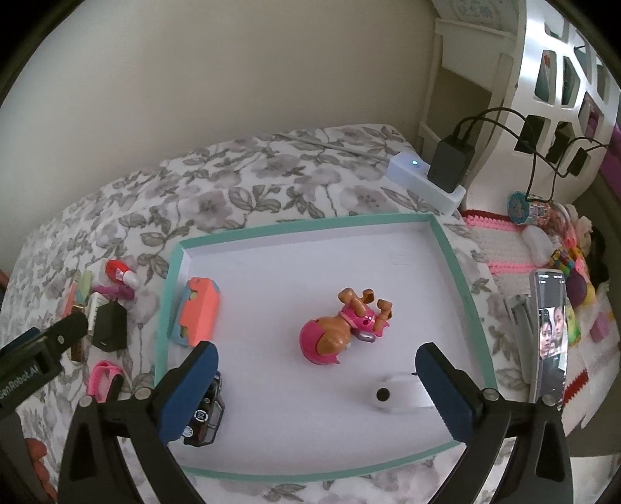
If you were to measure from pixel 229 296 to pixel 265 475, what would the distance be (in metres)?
0.177

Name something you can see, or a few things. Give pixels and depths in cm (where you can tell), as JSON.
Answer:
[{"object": "stand", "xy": [522, 329]}, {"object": "black toy car", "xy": [206, 411], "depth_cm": 14.8}, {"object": "pink knitted mat", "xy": [505, 248], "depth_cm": 27.3}, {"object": "black charger", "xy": [451, 164], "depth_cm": 23.4}, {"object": "teal-rimmed white tray", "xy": [311, 227], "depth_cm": 24.7}]

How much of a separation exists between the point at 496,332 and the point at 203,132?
60.1cm

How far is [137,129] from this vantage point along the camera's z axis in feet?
1.127

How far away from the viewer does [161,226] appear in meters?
0.293

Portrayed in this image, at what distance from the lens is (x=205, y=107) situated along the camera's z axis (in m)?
0.360

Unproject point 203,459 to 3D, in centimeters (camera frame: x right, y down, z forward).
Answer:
(-10.0, 16.7, 14.9)

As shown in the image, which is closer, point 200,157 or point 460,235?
point 460,235

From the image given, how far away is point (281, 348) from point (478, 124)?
0.445 metres

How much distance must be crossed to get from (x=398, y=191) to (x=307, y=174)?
131 millimetres

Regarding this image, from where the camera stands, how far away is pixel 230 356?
200 mm

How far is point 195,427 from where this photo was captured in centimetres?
13.8

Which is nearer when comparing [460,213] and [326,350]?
[326,350]

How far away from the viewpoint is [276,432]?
0.166 m

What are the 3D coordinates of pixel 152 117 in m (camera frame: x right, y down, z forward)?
(-0.345, -0.332, 0.336)

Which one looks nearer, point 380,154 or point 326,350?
point 326,350

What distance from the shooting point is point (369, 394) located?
18.0 cm

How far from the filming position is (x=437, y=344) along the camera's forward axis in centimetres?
19.9
